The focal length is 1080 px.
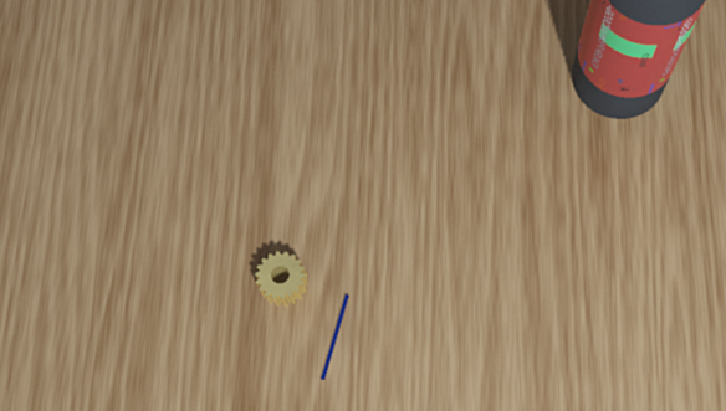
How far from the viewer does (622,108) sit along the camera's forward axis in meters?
0.841

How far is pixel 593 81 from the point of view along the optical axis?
2.704ft

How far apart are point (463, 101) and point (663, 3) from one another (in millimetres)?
218

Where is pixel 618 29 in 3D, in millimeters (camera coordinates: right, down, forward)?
(176, -122, 741)

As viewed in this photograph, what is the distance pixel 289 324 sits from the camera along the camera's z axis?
2.679ft

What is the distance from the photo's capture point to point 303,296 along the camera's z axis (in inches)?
32.43

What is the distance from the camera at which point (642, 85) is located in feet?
2.633

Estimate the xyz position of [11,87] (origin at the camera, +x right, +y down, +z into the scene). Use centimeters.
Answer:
(-28.7, -9.6, 89.9)

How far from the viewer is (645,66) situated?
2.539 feet

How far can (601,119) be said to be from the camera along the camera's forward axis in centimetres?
86.0

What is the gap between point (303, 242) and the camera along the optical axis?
839mm

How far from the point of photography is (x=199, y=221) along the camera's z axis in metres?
0.849

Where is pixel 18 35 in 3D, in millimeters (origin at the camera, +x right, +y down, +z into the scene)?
(-286, -141, 916)
